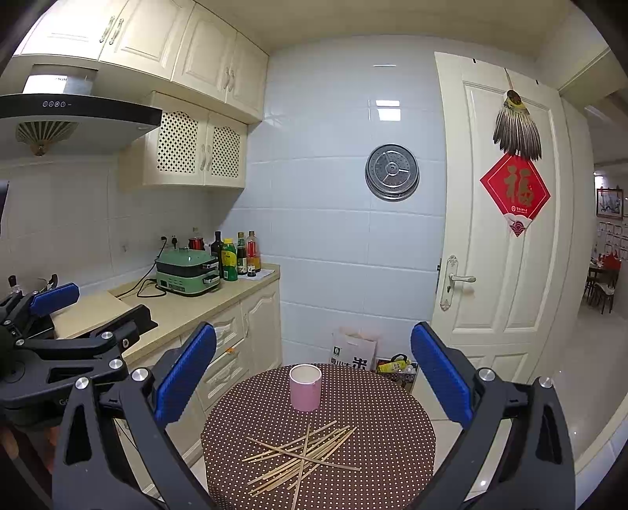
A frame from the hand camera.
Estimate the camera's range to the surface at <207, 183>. 109.3 centimetres
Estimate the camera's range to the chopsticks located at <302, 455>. 35.8 centimetres
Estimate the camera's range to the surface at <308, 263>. 133.1 centimetres
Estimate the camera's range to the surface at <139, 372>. 6.3 centimetres
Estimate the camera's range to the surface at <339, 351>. 119.8 centimetres
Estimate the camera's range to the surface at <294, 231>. 132.6 centimetres
